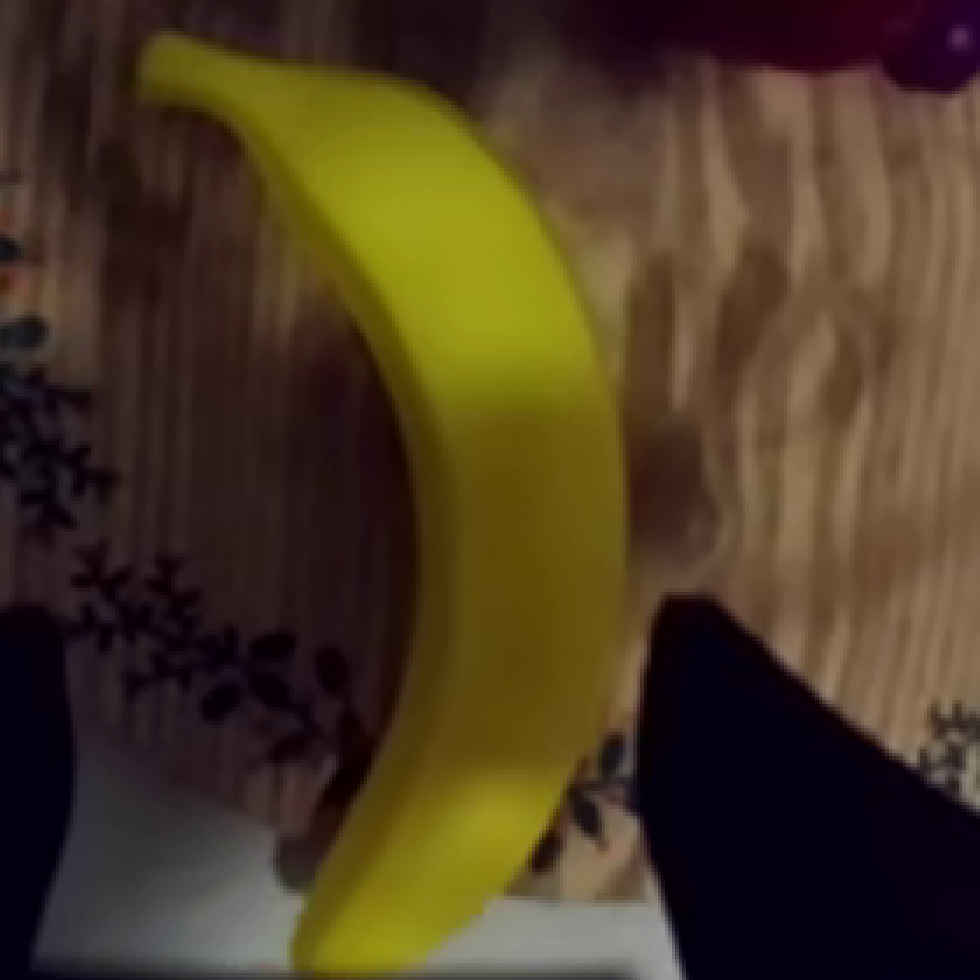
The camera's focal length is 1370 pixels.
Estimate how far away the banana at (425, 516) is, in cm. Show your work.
Real span ≈ 12.3 cm
Edge pixels: (347, 72), (493, 899)
Apparent span = √((493 - 347)² + (899 - 72)²) = 840 px
Distance from the camera = focal length × real span / apparent span = 1370 × 12.3 / 840 = 20.1 cm
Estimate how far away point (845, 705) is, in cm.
23.3
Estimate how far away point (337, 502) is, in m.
0.213
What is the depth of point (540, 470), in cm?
18.3
